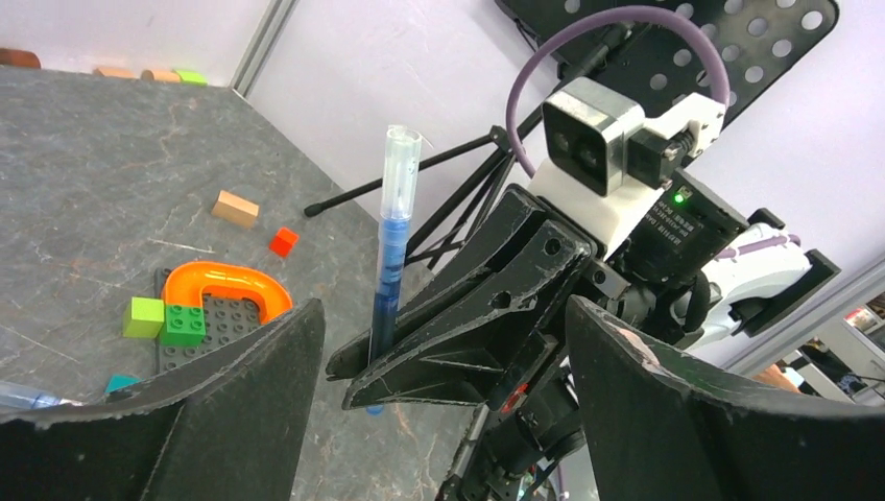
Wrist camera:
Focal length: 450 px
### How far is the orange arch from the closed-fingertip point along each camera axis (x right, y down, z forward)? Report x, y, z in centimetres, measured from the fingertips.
[-24.6, 0.7, 29.8]

